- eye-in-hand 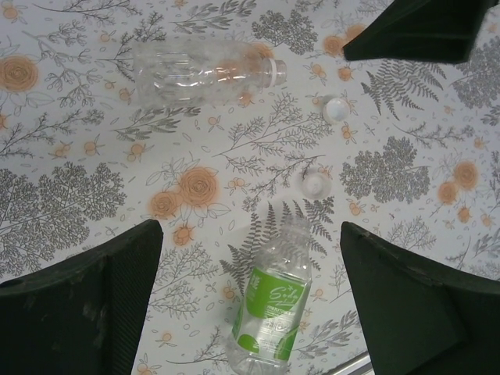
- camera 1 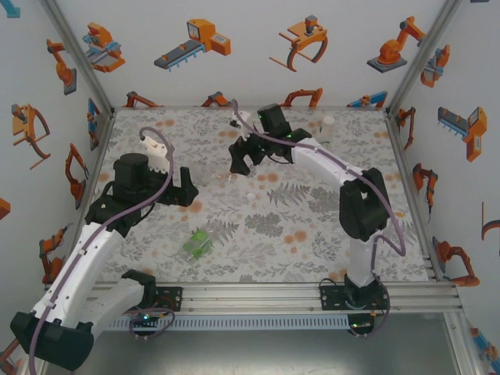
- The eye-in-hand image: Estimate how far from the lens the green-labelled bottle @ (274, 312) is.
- 28.9cm
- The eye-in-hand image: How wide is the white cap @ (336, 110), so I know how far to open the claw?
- 3.6cm
